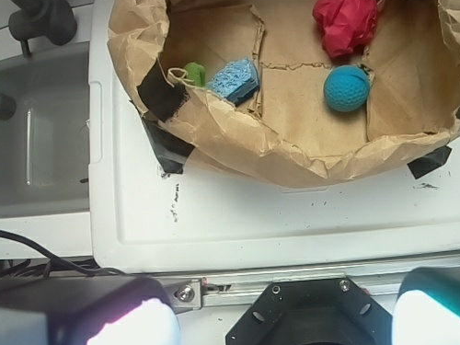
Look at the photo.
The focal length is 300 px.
Input: If this photo were flipped left to right, which half would the teal-blue ball appear in, right or left?
A. left
B. right
Output: A.
Input: If a spotlight crossed the photo starting at the left edge, would it light the teal-blue ball before or after lighting the centre?
A. after
B. before
Output: A.
